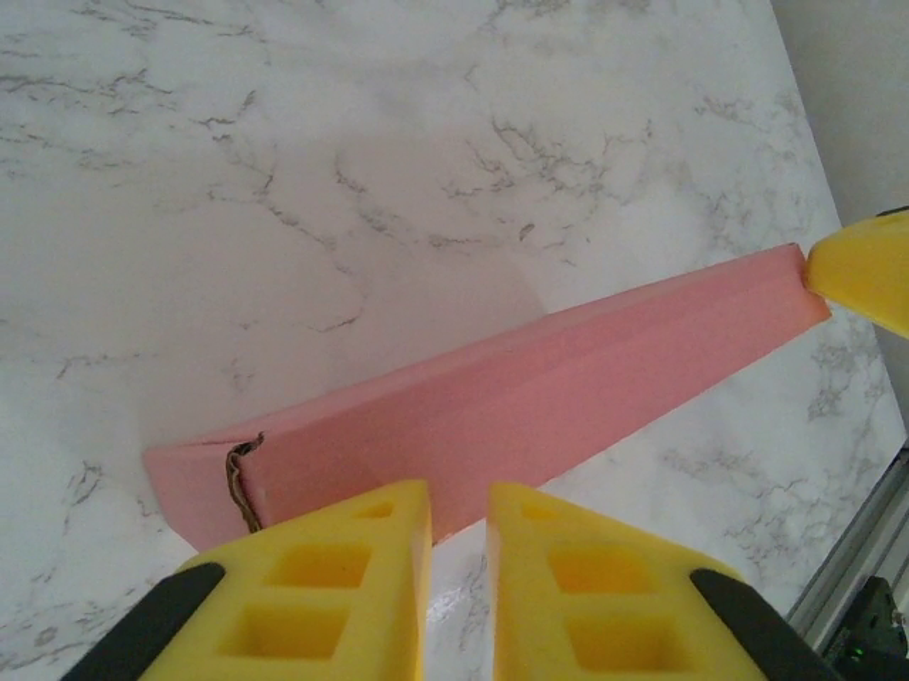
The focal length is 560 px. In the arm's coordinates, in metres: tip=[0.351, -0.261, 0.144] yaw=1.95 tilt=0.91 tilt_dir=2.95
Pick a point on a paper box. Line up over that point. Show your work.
Paper box: pixel (540, 390)
Going straight down, the gripper lands at: (438, 508)
Offset right in the picture: about 0.023 m
Offset up in the picture: about 0.023 m
Picture right, in the arm's axes = (cos(yaw), sin(yaw)) = (cos(1.95), sin(1.95)) = (-0.370, 0.929)
Picture up, in the arm's axes = (-sin(yaw), cos(yaw)) = (-0.929, -0.370)
Move = offset right * picture right + offset up * picture up = 0.023 * (-0.370, 0.929) + 0.023 * (-0.929, -0.370) = (-0.030, 0.013) m
Goal = tip + move = (0.351, -0.261) + (-0.030, 0.013) = (0.321, -0.248) m
Length of the move = sqrt((-0.030)^2 + 0.013^2) = 0.033 m
Lined up to begin with (within 0.02 m)? 0.033 >= 0.02, so no
